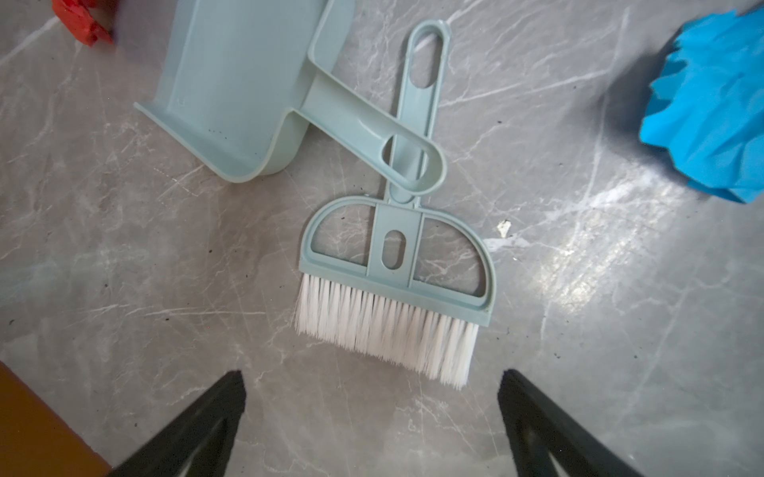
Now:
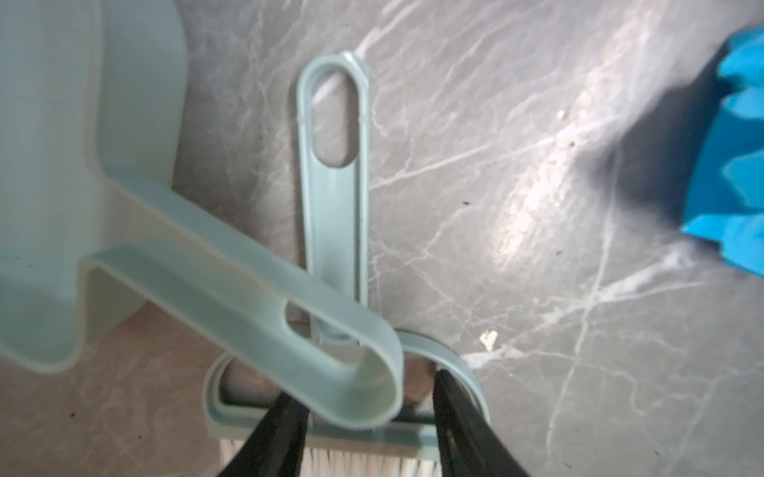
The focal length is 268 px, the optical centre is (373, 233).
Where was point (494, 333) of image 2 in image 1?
[508, 223]
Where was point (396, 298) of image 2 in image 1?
[442, 187]
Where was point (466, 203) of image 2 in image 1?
[499, 122]
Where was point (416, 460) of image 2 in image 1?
[438, 313]
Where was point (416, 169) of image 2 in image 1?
[470, 96]
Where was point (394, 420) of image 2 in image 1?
[425, 286]
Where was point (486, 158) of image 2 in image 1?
[516, 92]
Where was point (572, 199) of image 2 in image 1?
[573, 125]
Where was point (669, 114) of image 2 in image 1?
[642, 71]
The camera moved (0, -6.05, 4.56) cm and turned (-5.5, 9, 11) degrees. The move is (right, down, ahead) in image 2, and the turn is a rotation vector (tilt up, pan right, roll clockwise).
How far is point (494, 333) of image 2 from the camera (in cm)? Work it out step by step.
In image 1: (508, 223)
Lens distortion: small
Without the rotation = (508, 223) rotated by (5.5, -9, -11) degrees = (454, 178)
Parallax in y = 178 - 333 = -155 px
Pixels from centre = 178 - 233 = -55 px
Depth = (focal length · move down - pixels from centre · move ahead) / parallax = (268 · (-6.05) - (-55) · 4.56) / (-155) = (-1621.4 - (-250.8)) / (-155) = -1370.6 / (-155) = 8.8 cm
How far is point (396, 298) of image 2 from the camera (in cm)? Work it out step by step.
In image 1: (442, 187)
Lens distortion: small
Without the rotation = (442, 187) rotated by (5.5, -9, -11) degrees = (387, 153)
Parallax in y = 153 - 298 = -145 px
Pixels from centre = 153 - 233 = -80 px
Depth = (focal length · move down - pixels from centre · move ahead) / parallax = (268 · (-6.05) - (-80) · 4.56) / (-145) = (-1621.4 - (-364.8)) / (-145) = -1256.6 / (-145) = 8.7 cm
